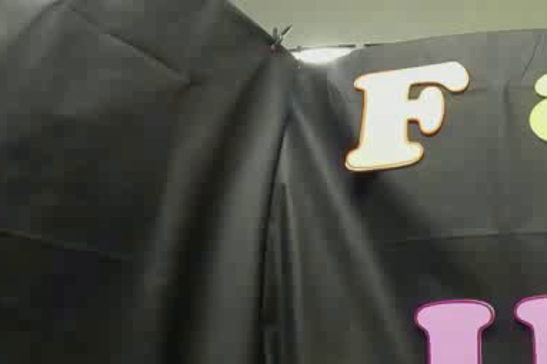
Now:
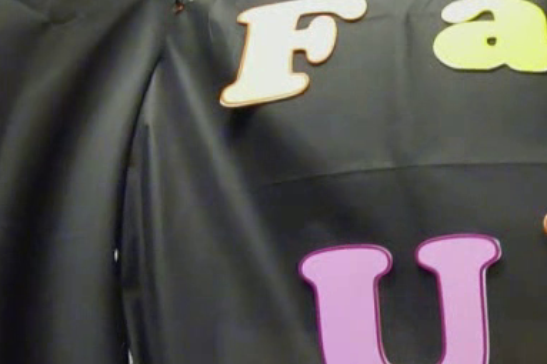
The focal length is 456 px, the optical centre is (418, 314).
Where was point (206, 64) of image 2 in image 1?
[329, 127]
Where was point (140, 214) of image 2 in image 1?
[278, 263]
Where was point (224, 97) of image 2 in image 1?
[349, 161]
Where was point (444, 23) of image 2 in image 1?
[538, 96]
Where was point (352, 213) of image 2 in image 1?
[460, 272]
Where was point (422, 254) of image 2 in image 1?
[519, 311]
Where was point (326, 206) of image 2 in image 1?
[439, 264]
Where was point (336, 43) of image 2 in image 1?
[444, 114]
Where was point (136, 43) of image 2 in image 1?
[266, 104]
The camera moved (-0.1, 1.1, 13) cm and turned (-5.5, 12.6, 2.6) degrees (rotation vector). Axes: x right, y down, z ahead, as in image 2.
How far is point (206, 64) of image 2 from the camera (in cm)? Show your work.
Match in image 1: (329, 127)
Lens distortion: too large to triangulate
Depth by eye ~ 75.0 cm
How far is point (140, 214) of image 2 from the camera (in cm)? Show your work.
Match in image 1: (278, 263)
Lens distortion: too large to triangulate
Depth by eye ~ 65.6 cm
